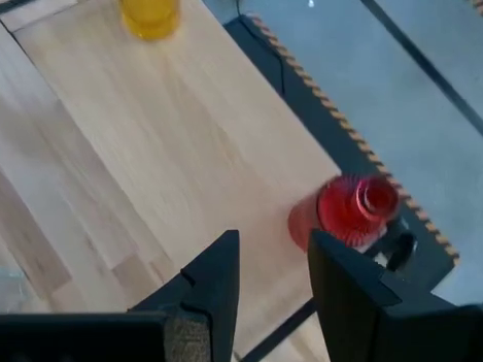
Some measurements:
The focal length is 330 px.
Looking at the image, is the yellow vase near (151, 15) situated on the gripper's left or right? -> Left.
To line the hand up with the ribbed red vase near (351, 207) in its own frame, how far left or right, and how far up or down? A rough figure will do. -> Right: 6 cm; down: 4 cm.
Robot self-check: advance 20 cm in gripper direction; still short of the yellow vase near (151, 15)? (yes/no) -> Yes.
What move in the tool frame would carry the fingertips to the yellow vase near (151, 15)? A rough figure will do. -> Left: 11 cm; up: 10 cm; forward: 28 cm.
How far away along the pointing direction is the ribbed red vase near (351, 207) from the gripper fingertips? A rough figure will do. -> 12 cm.
